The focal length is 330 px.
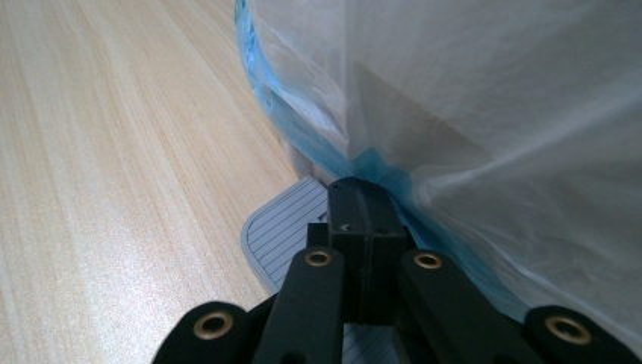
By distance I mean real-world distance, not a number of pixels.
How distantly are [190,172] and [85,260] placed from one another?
4.8 centimetres

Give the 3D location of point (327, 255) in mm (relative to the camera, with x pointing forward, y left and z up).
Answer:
(69, -2, -15)

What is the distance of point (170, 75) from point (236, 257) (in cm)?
11.0

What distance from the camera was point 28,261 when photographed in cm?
11.2

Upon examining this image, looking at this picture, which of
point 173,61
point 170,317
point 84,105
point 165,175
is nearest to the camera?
point 170,317

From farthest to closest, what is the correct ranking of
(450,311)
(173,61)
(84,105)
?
1. (173,61)
2. (84,105)
3. (450,311)

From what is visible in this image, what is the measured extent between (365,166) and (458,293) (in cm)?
4.0

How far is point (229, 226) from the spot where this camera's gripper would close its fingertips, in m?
0.04

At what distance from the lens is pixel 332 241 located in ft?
0.25

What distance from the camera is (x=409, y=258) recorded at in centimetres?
6.9

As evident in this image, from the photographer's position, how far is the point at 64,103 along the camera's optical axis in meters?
0.16

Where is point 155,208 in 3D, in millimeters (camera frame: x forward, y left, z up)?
(126, 63, -10)

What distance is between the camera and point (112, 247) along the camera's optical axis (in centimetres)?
11.6

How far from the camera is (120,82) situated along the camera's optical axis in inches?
6.54

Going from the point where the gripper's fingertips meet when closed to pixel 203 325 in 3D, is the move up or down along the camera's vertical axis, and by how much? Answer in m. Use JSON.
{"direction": "down", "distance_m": 0.016}

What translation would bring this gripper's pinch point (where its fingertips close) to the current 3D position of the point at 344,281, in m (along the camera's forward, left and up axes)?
(-0.051, 0.004, -0.010)

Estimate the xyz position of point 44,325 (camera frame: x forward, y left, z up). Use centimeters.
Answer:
(10.1, 8.5, -4.4)

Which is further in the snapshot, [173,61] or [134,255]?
[173,61]

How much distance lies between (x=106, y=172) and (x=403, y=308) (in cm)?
12.8

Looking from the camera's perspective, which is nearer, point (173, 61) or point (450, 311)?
point (450, 311)

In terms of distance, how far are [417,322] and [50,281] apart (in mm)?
118

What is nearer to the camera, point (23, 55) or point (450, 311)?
point (450, 311)

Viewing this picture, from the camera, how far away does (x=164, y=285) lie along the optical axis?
0.11 m

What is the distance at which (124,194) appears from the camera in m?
0.13

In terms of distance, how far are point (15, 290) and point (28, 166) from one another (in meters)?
0.06

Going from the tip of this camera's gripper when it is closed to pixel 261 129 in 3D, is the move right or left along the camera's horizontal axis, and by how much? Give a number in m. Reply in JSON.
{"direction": "left", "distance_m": 0.036}

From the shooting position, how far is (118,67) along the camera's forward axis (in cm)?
17.3
